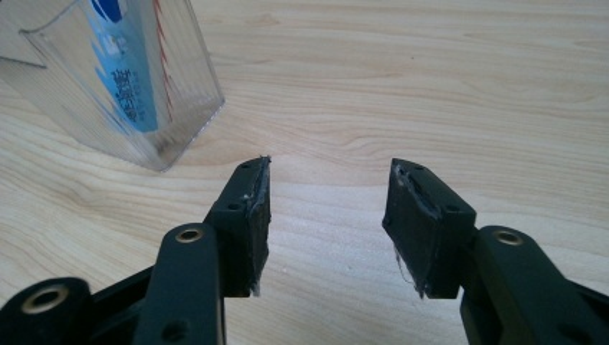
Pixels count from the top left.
(1) From this vantage point, how far off is the blue tube at (124, 79) (mm)? No need to be exact. Leave out the unit.
Solution: 163
(2) Not the pixel distance, the real one: how far is the surface at (173, 263) from the blue tube at (124, 79) (mm)? No need to be exact. Leave out the unit.
Solution: 141
(3) Quick check: how far is the surface at (389, 88) from the surface at (135, 163) (mm)? No need to be exact. Leave out the unit.
Solution: 192
